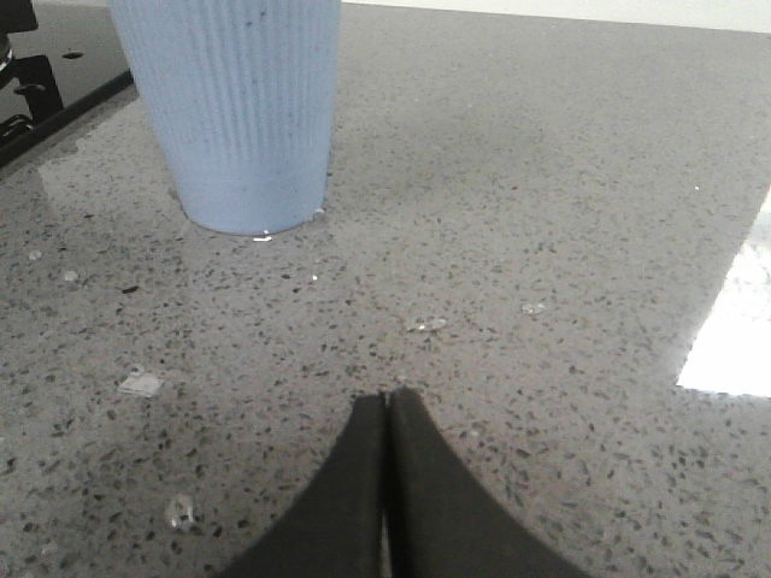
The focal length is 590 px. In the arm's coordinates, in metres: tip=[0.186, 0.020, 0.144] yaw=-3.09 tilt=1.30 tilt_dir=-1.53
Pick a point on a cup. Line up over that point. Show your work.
Cup: at (229, 108)
Spot straight below the gripper: (393, 524)
Error right in the image ≈ -0.048 m
Error up in the image ≈ 0.107 m
Image right, in the arm's axes = (cos(yaw), sin(yaw)) = (cos(-3.09), sin(-3.09)) = (-0.999, -0.052)
Image up, in the arm's axes = (-sin(yaw), cos(yaw)) = (0.052, -0.999)
Move = error right * image right + error up * image up = -0.048 * (-0.999, -0.052) + 0.107 * (0.052, -0.999) = (0.054, -0.104) m
New position = tip + move = (0.186, 0.020) + (0.054, -0.104) = (0.240, -0.084) m
Length of the move = sqrt(0.054^2 + (-0.104)^2) = 0.117 m
Already lined up (within 0.02 m)? 0.117 >= 0.02, so no
